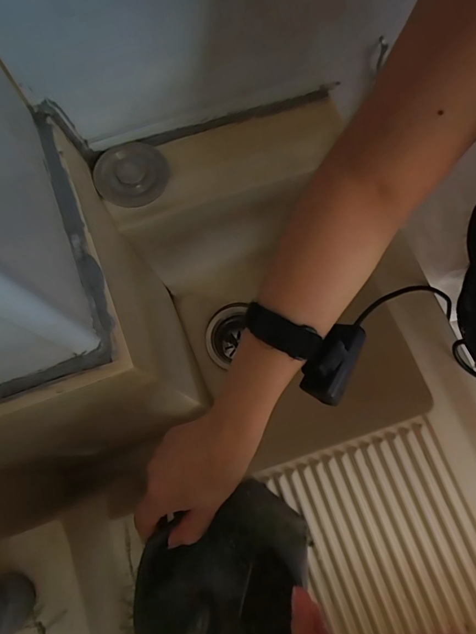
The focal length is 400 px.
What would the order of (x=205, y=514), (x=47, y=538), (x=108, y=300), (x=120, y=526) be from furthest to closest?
(x=120, y=526)
(x=47, y=538)
(x=108, y=300)
(x=205, y=514)

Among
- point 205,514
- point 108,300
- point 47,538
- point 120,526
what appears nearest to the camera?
point 205,514

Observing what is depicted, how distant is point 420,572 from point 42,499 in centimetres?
46.1

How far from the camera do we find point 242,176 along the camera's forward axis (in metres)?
0.491

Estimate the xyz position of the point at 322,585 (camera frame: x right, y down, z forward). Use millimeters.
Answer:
(86, 276, 413)

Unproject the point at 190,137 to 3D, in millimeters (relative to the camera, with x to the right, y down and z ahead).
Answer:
(-58, -221, 495)

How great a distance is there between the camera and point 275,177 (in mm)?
498

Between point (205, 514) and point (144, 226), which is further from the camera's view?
point (144, 226)

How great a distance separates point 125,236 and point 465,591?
51.7cm

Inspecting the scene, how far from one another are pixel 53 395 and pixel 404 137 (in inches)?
12.41

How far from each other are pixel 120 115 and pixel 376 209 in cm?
30.9

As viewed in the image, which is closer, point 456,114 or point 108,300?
point 456,114

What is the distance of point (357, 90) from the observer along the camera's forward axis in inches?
20.41

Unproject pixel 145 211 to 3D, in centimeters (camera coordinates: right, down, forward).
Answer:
(-10.8, -12.3, 47.3)

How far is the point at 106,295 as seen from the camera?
1.160 ft

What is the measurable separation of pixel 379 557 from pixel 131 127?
537mm

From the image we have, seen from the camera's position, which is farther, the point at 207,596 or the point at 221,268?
the point at 221,268

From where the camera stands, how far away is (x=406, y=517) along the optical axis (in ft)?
1.363

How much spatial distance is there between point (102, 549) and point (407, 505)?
1.118ft

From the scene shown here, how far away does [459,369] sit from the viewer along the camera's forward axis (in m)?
0.422

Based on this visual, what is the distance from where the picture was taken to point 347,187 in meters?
0.293

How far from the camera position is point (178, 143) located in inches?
19.58

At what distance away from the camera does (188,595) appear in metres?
0.345
